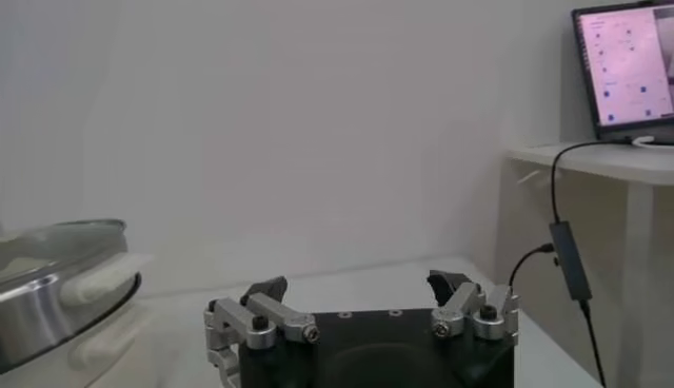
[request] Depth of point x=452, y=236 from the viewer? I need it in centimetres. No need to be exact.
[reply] 82
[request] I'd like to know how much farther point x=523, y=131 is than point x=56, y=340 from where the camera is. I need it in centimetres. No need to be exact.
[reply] 46
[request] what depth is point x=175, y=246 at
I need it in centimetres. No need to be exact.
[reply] 75
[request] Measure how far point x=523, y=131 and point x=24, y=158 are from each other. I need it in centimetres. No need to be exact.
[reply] 104
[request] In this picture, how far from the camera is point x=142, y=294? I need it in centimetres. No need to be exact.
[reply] 76
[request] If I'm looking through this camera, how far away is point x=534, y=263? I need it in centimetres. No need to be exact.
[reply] 81
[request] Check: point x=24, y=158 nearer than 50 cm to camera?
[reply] No.
